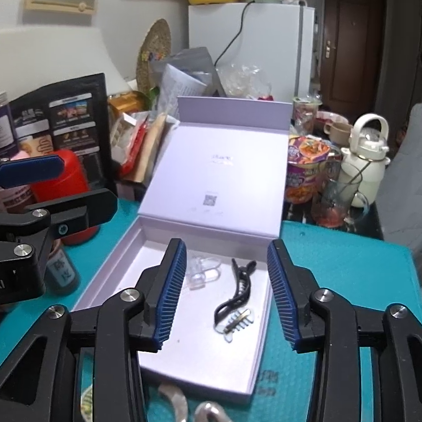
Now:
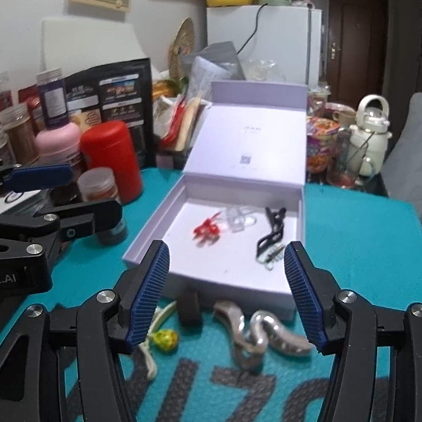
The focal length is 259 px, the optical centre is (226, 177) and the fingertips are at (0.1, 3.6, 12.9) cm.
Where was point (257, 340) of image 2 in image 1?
out of view
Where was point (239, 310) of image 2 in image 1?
[184, 399]
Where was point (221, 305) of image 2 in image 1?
[166, 389]
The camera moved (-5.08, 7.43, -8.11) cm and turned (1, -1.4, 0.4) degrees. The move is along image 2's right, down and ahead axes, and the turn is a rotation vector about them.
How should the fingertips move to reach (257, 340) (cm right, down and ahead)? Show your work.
Match in image 1: out of view, so can't triangulate
Estimated depth ≈ 22.6 cm
Right of the camera ≈ 3.1 cm
Down from the camera ≈ 16.8 cm
Offset = (right, down, depth) - fingertips = (3.1, 16.8, 22.6) - (0.1, 3.6, 12.9) = (3.0, 13.2, 9.7) cm
Would closing now pinch that exact spot? no
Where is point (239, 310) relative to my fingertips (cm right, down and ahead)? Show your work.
Match in image 1: (184, 399)
Lens distortion: too large to triangulate
Estimated depth ≈ 26.2 cm
Right of the camera ≈ 1.4 cm
Down from the camera ≈ 14.9 cm
Offset = (right, down, depth) - fingertips = (1.4, 14.9, 26.2) - (0.1, 3.6, 12.9) = (1.3, 11.3, 13.3) cm
Would closing now pinch that exact spot? no
